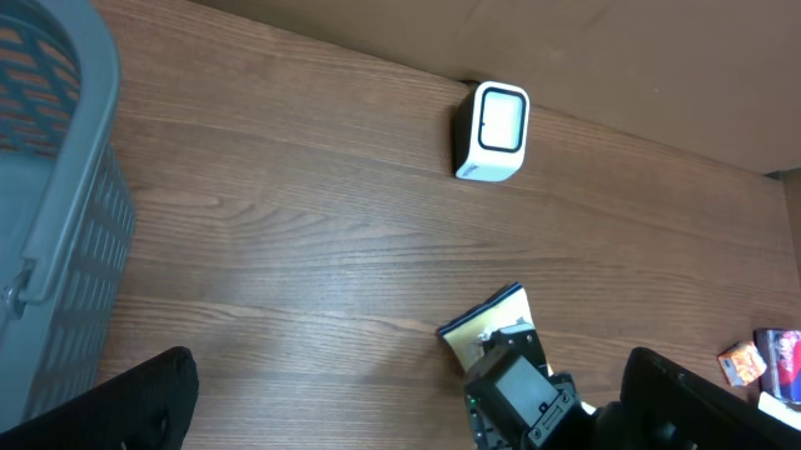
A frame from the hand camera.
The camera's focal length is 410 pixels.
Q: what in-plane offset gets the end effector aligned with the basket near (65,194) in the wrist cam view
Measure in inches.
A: left 6.4 inches / up 0.0 inches
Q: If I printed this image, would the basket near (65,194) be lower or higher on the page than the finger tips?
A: higher
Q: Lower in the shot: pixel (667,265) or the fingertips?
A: the fingertips
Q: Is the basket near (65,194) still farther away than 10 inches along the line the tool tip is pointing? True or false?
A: false
